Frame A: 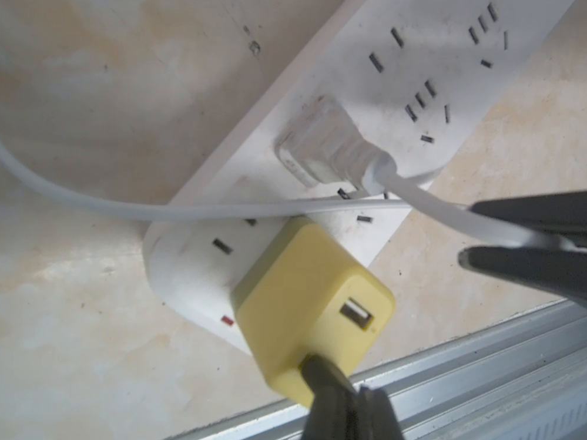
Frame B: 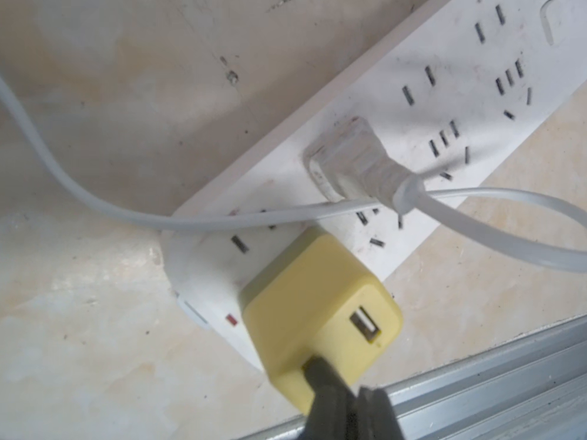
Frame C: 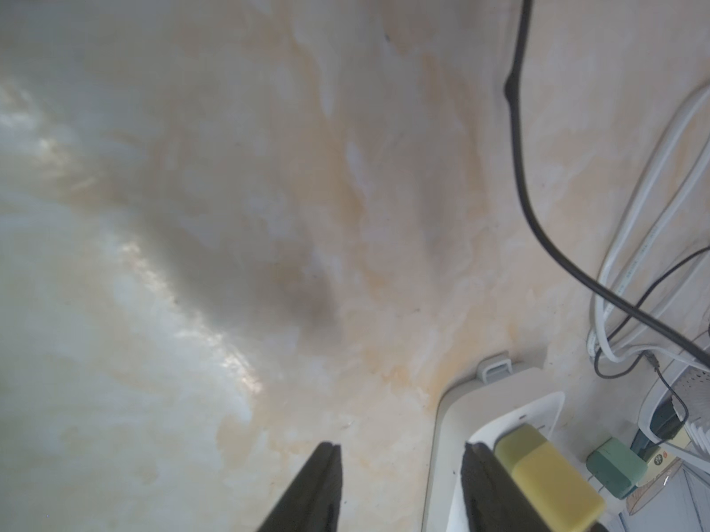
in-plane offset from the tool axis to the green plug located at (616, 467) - right by 24.8 cm, down by 23.4 cm
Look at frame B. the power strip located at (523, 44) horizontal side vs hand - right
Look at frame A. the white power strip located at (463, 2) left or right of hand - right
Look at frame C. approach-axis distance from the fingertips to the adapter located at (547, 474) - 2.9 cm
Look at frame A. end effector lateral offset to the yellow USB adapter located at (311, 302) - left by 0.7 cm
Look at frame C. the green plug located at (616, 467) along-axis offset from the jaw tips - 13.7 cm
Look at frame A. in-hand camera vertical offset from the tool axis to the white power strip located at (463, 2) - up by 7.1 cm
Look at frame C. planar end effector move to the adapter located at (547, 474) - right by 8.0 cm, down by 6.4 cm
